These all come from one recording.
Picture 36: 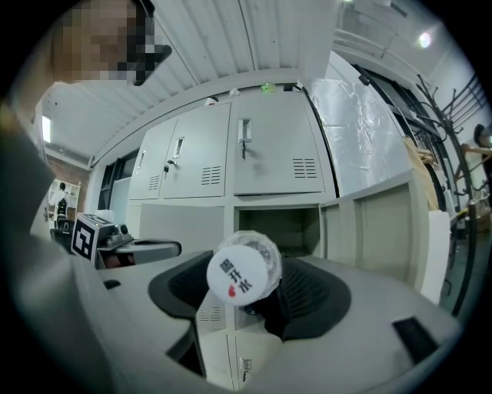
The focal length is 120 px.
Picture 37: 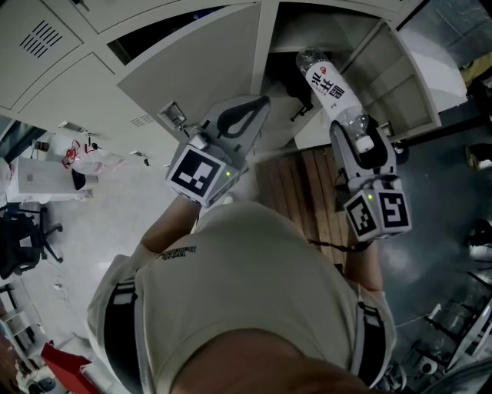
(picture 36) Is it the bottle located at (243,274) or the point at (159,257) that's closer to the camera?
The bottle located at (243,274)

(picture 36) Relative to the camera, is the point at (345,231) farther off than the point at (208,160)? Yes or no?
No

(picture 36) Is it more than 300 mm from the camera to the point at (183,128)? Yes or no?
Yes

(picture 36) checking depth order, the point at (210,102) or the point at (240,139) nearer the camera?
The point at (240,139)

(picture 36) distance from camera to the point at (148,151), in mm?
484 mm

